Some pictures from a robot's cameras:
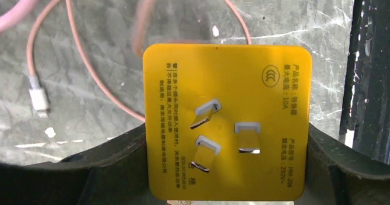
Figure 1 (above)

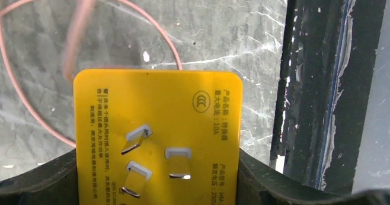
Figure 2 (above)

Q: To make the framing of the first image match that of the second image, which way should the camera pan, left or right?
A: right
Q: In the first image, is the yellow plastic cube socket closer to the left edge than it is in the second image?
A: no
